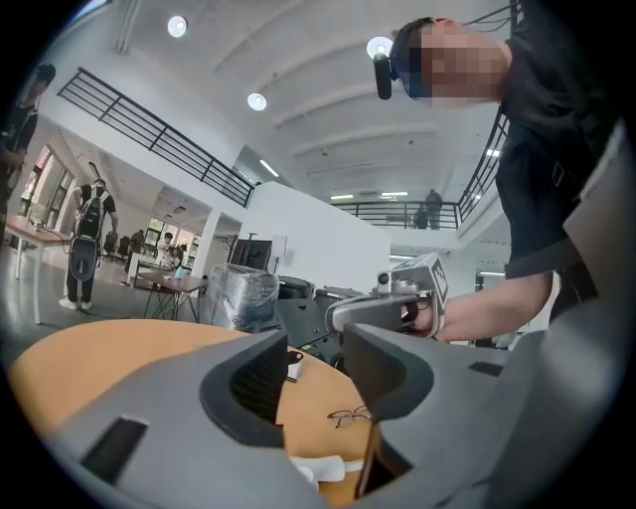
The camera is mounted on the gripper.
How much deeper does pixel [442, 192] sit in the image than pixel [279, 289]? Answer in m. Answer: around 3.08m
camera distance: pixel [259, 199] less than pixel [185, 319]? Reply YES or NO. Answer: NO
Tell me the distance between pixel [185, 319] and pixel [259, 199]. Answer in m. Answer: around 4.25m
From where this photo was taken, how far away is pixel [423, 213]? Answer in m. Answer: around 4.37m
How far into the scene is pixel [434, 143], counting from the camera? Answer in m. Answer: around 4.06m
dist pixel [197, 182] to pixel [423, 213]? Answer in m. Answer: around 7.25m
